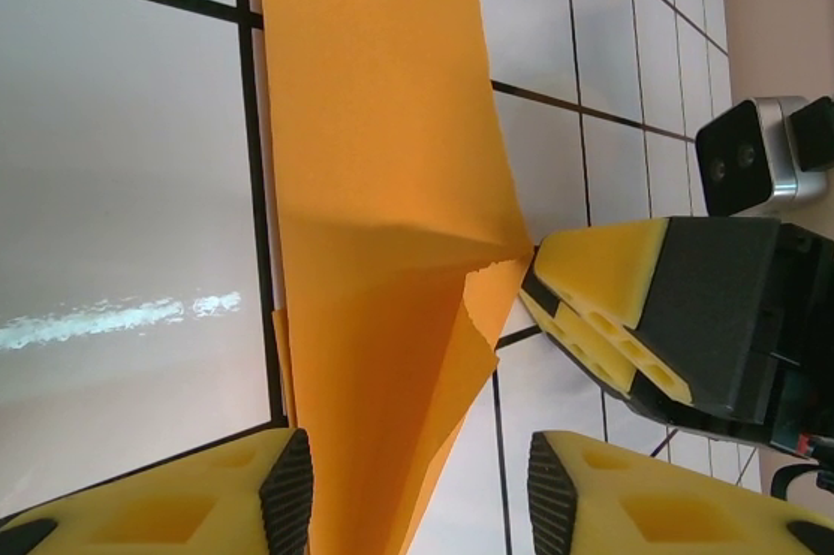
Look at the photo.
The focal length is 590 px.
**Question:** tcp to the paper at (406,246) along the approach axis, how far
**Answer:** About 9.5 cm.

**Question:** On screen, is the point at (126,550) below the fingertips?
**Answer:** Yes.

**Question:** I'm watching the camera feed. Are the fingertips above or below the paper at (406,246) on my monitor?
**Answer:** Below.

